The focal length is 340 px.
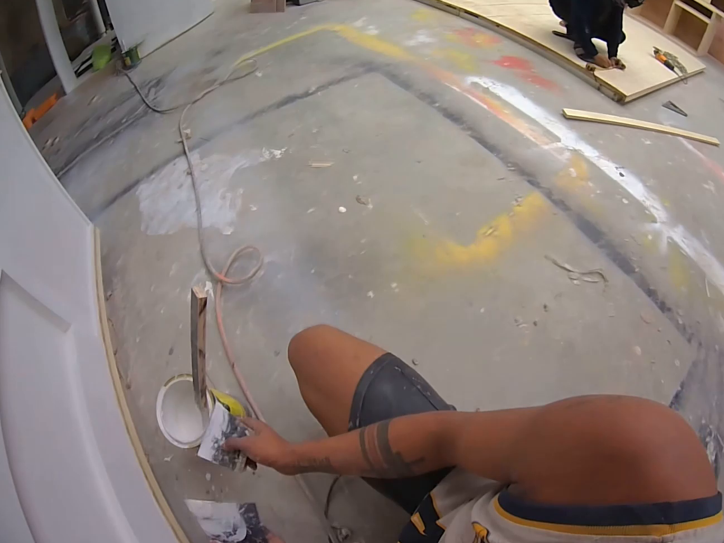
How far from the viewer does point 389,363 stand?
558 millimetres

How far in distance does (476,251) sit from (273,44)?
6.541 ft

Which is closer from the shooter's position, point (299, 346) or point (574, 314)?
point (299, 346)

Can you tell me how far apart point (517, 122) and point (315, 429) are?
1.398 m

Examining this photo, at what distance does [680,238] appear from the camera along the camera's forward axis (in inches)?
35.76

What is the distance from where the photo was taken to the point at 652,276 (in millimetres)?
854

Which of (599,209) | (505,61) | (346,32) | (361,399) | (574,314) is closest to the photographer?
(361,399)

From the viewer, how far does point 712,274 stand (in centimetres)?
80.6

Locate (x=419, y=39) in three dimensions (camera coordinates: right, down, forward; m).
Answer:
(0.297, -1.428, 1.749)

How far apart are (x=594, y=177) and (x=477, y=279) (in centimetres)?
72.3

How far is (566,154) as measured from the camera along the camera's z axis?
1.164 meters

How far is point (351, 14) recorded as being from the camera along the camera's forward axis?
2.077 m

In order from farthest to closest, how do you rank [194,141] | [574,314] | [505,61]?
[505,61] > [194,141] > [574,314]

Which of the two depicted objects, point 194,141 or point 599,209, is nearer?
point 599,209

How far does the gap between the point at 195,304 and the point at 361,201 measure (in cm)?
71.2

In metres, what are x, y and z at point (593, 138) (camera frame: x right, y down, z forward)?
(1.034, -0.612, 1.218)

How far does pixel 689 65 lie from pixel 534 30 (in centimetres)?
184.6

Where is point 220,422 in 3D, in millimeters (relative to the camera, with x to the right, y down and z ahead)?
(-257, 261, 525)

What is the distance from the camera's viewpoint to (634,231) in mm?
942

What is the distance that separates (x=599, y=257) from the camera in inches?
36.16

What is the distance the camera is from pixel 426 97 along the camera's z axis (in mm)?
1406

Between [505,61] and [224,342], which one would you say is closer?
[224,342]

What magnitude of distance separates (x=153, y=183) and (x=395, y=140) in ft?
3.596
